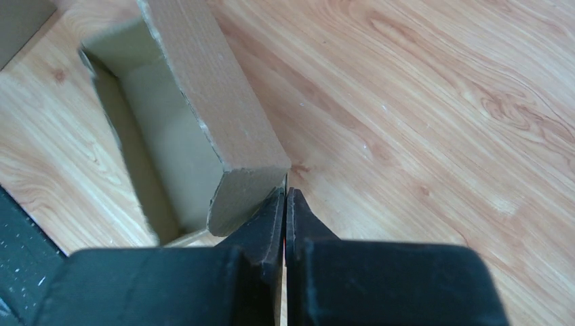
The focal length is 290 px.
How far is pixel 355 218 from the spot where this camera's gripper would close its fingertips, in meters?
0.128

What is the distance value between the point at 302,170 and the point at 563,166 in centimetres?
22.1

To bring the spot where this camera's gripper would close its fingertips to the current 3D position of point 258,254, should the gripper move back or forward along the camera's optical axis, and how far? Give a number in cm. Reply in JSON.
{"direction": "back", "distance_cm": 7.9}

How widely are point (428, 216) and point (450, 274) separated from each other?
0.799ft

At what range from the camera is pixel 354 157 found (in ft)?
0.852

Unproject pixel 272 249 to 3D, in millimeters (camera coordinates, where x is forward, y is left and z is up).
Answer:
(74, 3, -22)

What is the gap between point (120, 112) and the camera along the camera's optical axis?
0.859ft

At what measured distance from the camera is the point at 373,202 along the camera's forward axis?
25.4cm

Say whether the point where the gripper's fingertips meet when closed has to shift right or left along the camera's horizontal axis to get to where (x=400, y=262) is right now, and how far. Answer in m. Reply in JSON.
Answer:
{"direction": "right", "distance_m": 0.019}

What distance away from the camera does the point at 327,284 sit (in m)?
0.031

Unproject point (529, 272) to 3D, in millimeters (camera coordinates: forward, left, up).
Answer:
(236, -201, -91)

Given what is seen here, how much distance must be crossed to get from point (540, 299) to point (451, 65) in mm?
208

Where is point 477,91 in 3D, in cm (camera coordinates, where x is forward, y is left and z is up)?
(25.8, -17.3, 6.3)

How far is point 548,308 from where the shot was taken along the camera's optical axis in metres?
0.232

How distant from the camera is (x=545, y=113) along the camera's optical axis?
0.825 feet

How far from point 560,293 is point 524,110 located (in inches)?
6.01

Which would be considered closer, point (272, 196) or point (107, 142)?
point (272, 196)

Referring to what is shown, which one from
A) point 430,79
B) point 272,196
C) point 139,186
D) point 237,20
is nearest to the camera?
point 272,196

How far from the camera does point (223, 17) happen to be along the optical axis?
288 millimetres

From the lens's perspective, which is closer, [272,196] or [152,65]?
[272,196]

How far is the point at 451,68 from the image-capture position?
0.863ft

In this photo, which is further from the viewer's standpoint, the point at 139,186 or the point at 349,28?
the point at 349,28

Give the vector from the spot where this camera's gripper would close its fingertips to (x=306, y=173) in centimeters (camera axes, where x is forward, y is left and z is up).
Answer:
(11.2, -2.6, 0.7)

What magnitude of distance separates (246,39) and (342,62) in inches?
3.77

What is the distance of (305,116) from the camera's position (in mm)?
268

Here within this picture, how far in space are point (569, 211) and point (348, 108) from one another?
7.91 inches

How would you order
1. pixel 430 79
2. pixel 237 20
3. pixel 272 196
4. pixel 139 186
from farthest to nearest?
pixel 237 20 > pixel 430 79 > pixel 139 186 > pixel 272 196
